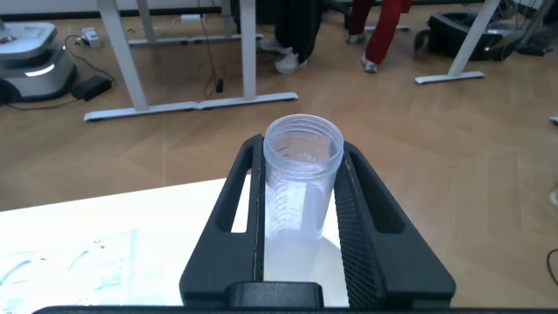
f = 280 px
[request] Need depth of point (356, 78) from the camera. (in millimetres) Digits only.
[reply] 1947
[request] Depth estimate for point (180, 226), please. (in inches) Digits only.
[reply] 10.9
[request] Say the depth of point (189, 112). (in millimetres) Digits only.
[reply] 1601
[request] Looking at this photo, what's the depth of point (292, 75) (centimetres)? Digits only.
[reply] 194.4
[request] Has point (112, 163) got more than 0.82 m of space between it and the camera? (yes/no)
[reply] yes
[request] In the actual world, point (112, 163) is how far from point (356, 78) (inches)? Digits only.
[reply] 61.6
